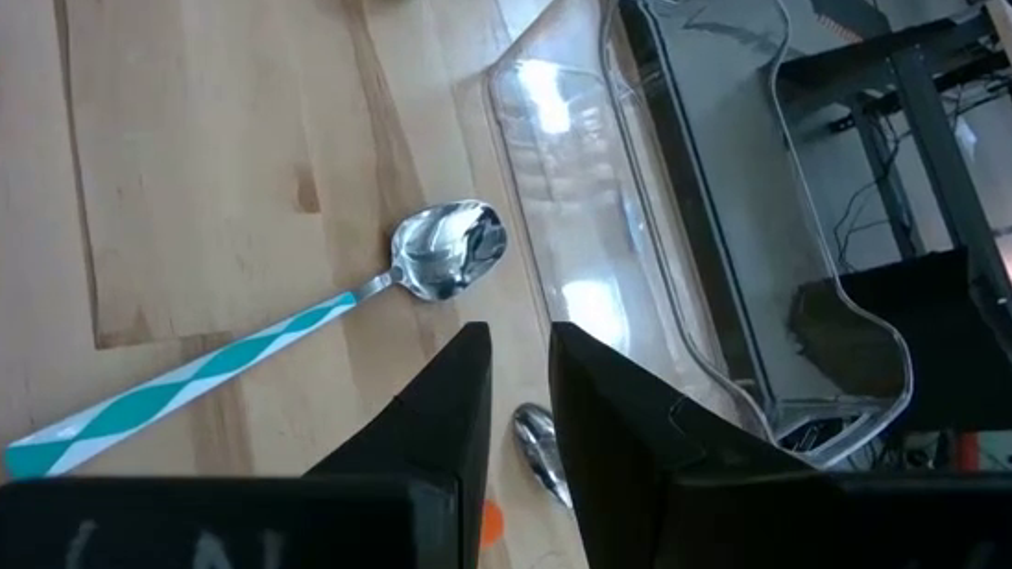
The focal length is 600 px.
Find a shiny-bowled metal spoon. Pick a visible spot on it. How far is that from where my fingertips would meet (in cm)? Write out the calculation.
Where the fingertips would meet: pixel (533, 353), depth ≈ 10.9 cm
Shiny-bowled metal spoon: pixel (447, 239), depth ≈ 26.2 cm
Forward = object depth − fingertip depth = 26.2 − 10.9 = 15.3 cm
Right of the fingertips ≈ -2.2 cm
Down from the fingertips ≈ -2.3 cm
Distance = √(forward² + right² + down²) = √(15.3² + (-2.2)² + (-2.3)²) = 15.6 cm
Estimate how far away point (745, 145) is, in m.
0.40
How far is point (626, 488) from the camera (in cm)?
7.1
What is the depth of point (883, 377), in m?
0.33
